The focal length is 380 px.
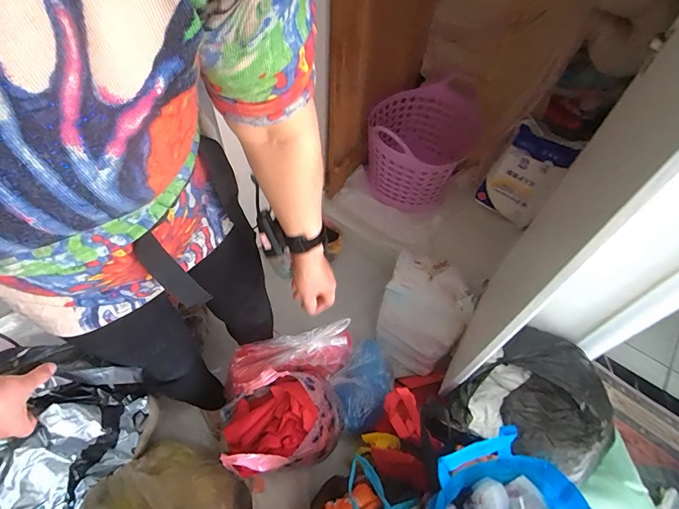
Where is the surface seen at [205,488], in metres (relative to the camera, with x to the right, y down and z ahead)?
(-0.332, 0.569, 0.937)

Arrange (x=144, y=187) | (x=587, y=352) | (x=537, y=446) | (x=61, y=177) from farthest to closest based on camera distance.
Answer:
(x=587, y=352), (x=537, y=446), (x=144, y=187), (x=61, y=177)

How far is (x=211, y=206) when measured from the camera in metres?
0.56

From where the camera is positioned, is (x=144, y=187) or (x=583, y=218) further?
(x=583, y=218)

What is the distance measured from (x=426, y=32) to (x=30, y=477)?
1.67 m

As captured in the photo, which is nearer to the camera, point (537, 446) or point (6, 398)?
point (6, 398)

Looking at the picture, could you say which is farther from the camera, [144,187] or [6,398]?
[6,398]

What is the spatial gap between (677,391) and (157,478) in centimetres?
171.2

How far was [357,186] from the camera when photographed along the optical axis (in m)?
1.50

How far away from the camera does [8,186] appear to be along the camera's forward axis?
194 mm

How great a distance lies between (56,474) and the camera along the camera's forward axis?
0.58 m

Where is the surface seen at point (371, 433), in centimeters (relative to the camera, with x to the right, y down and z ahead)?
(8.0, 47.4, 104.9)

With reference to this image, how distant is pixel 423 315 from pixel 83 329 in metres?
0.90

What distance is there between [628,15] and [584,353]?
1.07 metres

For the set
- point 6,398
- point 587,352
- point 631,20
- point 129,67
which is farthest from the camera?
point 631,20

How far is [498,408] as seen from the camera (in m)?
1.04

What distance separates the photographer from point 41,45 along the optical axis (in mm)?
157

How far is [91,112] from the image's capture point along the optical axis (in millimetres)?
190

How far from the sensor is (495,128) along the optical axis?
1430 millimetres

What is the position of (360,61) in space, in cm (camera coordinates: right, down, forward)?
(5.8, -58.0, 109.9)

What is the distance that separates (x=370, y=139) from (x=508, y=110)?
0.52 meters

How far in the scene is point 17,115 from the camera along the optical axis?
0.17 metres

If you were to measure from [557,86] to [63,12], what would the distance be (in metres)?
1.57
